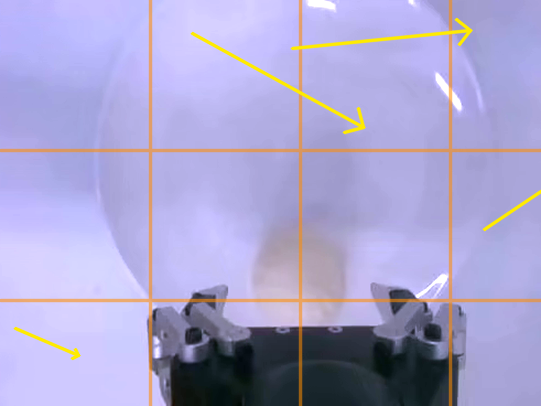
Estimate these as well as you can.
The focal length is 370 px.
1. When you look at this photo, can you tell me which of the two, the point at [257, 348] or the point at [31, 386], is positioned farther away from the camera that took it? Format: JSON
{"estimate": "point at [31, 386]"}
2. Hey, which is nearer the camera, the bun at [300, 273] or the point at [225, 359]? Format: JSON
{"estimate": "point at [225, 359]"}
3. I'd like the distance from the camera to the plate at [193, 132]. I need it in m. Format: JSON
{"estimate_m": 0.27}
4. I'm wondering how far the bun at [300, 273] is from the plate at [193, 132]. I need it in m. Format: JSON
{"estimate_m": 0.14}
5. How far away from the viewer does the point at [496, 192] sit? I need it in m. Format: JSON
{"estimate_m": 0.30}
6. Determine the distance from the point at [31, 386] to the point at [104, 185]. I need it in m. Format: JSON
{"estimate_m": 0.17}
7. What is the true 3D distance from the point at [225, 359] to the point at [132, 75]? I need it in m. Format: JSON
{"estimate_m": 0.21}
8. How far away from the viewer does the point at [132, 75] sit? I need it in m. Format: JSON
{"estimate_m": 0.26}
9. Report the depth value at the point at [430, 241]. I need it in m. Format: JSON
{"estimate_m": 0.29}
